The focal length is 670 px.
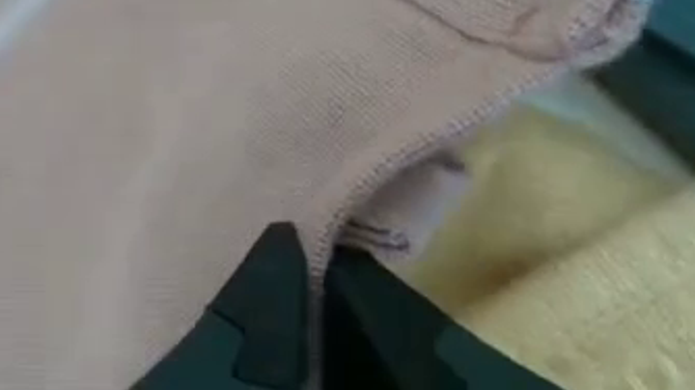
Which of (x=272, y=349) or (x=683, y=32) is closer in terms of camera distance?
(x=272, y=349)

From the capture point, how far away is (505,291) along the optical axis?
131 millimetres

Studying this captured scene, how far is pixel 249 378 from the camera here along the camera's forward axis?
0.203 ft

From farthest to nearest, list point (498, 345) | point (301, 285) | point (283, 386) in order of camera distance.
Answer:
point (498, 345)
point (301, 285)
point (283, 386)

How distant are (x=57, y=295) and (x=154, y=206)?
3.3cm

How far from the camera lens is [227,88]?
156 millimetres

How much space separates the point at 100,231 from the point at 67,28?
5.8cm

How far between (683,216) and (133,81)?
0.406ft

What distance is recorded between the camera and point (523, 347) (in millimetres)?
127

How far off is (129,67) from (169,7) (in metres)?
0.02

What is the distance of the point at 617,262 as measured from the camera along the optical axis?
12.9 centimetres

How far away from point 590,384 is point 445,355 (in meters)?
0.07

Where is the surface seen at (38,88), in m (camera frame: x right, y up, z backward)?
(-0.083, 0.028, -0.169)

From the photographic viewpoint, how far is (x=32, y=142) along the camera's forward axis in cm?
16.6

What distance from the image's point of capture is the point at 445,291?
0.14 metres

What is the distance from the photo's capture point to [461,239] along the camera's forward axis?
137 millimetres

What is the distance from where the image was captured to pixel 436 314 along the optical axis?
8.0 cm

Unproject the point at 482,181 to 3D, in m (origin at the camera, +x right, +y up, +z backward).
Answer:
(0.026, 0.003, -0.139)

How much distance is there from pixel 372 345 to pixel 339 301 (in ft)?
0.04

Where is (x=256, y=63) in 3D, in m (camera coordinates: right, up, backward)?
(-0.021, 0.031, -0.154)

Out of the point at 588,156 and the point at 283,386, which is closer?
the point at 283,386

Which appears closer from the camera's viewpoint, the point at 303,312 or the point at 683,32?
the point at 303,312

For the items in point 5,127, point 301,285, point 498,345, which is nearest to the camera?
point 301,285
